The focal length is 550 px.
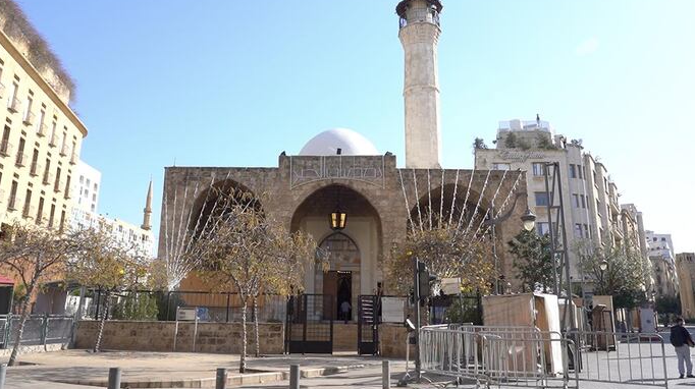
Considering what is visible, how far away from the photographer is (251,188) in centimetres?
2445

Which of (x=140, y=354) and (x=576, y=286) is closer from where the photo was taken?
(x=140, y=354)

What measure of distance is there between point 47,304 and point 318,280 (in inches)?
478

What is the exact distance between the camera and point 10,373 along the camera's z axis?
9.34m

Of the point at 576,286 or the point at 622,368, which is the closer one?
the point at 622,368

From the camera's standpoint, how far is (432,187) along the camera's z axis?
2484cm

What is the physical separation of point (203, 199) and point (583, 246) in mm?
25202

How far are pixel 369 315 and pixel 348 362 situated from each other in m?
3.02

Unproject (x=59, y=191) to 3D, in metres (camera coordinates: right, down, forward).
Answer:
(-17.25, -0.16, 33.01)

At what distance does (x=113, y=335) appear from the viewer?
16015 mm

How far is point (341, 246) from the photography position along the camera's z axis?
28121 millimetres

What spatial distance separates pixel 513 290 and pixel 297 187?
1042cm

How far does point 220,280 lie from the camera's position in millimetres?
15461

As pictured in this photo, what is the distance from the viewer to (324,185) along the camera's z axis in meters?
24.6

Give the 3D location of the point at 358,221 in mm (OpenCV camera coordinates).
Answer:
(549, 1371, 28119)

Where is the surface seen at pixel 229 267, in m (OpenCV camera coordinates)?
(-2.69, 1.66, 12.64)

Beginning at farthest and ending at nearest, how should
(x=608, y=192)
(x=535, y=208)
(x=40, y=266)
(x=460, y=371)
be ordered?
(x=608, y=192) → (x=535, y=208) → (x=40, y=266) → (x=460, y=371)

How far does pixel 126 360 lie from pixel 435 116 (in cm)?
2257

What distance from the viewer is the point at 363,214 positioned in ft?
91.4

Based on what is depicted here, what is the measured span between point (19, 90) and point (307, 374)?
79.9 feet

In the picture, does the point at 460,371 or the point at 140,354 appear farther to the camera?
the point at 140,354

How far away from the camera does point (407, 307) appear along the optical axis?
17400mm

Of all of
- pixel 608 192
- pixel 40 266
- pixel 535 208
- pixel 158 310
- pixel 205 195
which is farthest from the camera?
pixel 608 192
